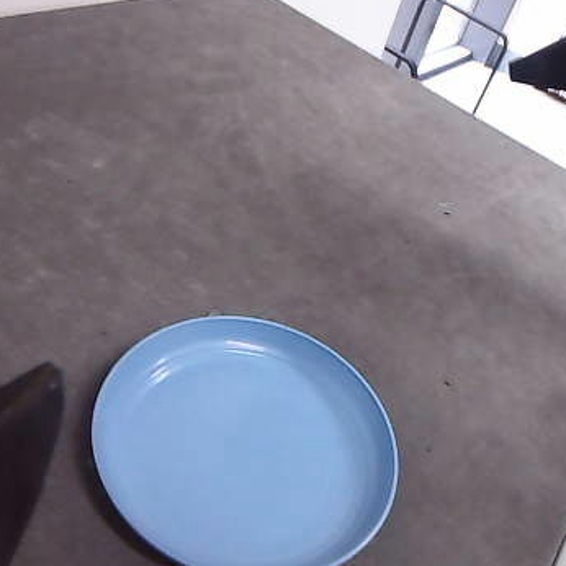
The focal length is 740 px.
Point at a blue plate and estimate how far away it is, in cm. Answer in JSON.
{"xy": [244, 444], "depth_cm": 49.4}
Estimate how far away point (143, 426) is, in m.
0.478
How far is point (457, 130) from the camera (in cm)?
102.4
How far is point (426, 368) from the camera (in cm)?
62.3
